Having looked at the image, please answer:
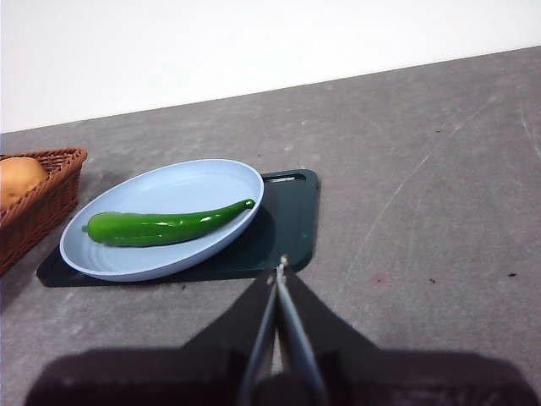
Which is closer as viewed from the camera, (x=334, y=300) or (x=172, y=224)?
(x=334, y=300)

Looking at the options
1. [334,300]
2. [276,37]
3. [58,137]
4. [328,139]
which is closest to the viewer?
[334,300]

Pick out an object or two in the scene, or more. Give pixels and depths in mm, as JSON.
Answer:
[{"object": "dark tray", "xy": [292, 223], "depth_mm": 361}, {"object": "blue plate", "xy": [170, 181], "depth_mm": 457}, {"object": "pepper", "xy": [165, 223], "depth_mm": 352}, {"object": "basket", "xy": [38, 199], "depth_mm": 400}]

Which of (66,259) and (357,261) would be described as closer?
(357,261)

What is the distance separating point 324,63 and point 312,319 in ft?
2.238

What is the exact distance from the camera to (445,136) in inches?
17.64

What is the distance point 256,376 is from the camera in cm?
8.8

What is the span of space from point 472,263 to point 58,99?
83.8 cm

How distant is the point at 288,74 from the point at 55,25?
1.478ft

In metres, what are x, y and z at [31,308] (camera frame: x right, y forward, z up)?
(-0.217, 0.338, -0.094)

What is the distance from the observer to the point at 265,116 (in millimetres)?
630

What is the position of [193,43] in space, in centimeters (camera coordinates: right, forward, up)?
(-15.5, 71.4, 29.5)

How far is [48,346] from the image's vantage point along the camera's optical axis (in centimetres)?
29.5

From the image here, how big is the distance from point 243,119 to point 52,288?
38.8 centimetres

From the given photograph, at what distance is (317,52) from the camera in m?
0.697

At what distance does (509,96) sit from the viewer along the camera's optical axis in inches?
19.88

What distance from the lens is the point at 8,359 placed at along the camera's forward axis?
0.292 metres

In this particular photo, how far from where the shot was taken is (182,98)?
2.538 feet
